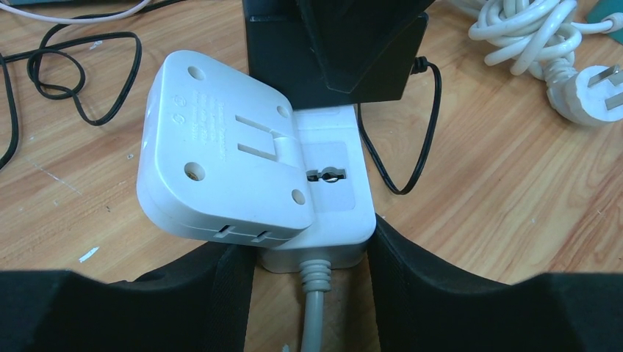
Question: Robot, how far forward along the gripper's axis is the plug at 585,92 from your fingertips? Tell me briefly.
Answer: The plug at 585,92: 2.9 inches.

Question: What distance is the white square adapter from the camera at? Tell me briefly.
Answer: It's roughly 4.0 inches from the lens.

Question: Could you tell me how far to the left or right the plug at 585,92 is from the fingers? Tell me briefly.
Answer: Best guess: 6.0 inches to the right.

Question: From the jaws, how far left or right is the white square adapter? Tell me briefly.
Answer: Should be 0.7 inches to the left.

